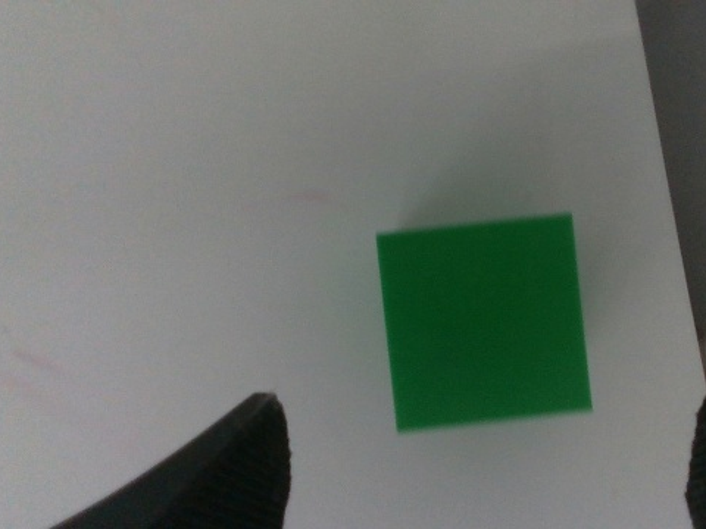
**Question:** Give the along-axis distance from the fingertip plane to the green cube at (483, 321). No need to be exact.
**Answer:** Around 0.05 meters.

